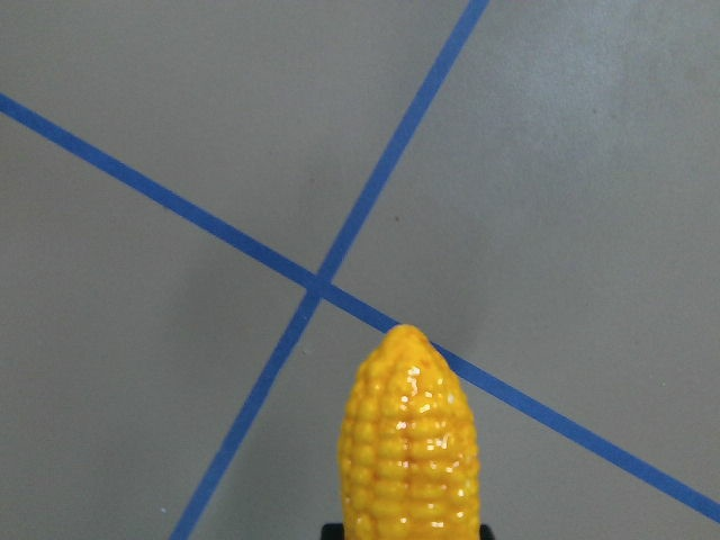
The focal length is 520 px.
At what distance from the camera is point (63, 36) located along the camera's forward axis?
31.1 centimetres

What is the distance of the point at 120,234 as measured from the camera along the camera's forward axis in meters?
0.31

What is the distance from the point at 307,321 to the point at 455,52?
0.18 m

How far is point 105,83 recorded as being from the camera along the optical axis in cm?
31.1

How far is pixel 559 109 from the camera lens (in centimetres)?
29.9

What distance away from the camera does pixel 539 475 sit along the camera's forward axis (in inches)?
11.91

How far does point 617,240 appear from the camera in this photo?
298mm

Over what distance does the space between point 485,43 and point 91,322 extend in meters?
0.29

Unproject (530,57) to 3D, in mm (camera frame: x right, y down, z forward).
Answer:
(98, -121, 299)

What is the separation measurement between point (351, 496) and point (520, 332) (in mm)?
179

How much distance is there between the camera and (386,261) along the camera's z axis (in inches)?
11.99

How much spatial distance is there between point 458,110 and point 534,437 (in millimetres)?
195

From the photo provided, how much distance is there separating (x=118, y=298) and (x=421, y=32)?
23.9 cm

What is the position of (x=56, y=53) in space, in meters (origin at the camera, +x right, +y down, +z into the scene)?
(-0.183, -0.130, 0.312)

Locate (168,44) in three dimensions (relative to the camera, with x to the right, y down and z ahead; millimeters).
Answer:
(-114, -133, 309)

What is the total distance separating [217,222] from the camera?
30.9 centimetres

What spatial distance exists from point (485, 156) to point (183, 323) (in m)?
0.20

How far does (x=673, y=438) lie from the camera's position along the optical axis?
0.30 m
